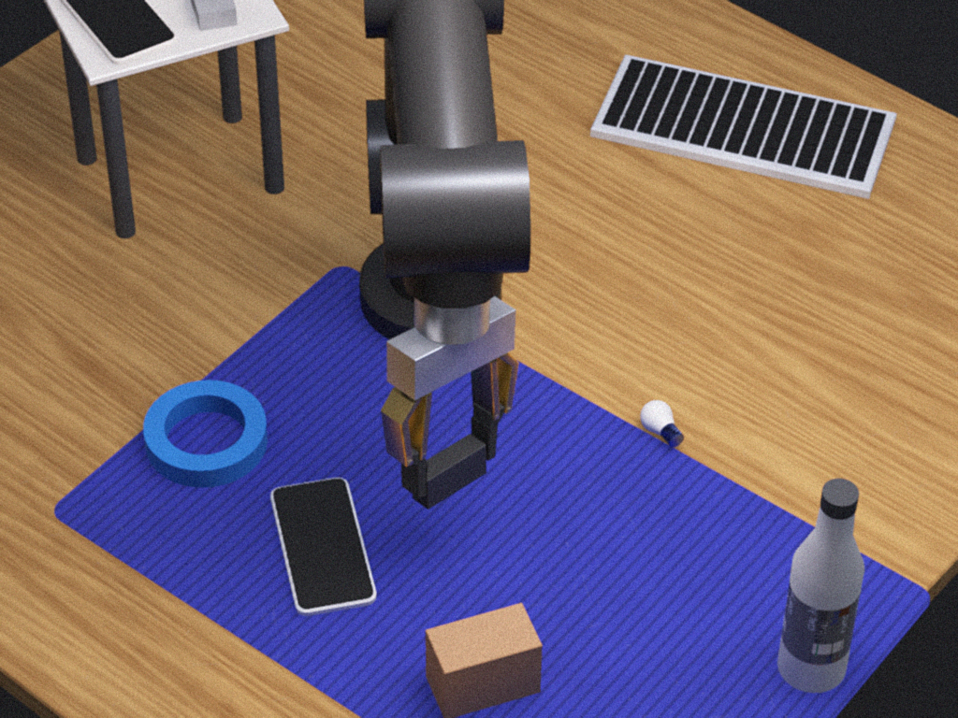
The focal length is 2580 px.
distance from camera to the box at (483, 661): 2.2 meters.
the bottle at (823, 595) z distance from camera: 2.1 meters.
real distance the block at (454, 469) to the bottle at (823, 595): 0.3 meters.
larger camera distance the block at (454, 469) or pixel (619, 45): Pixel (619, 45).
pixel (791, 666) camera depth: 2.2 meters.
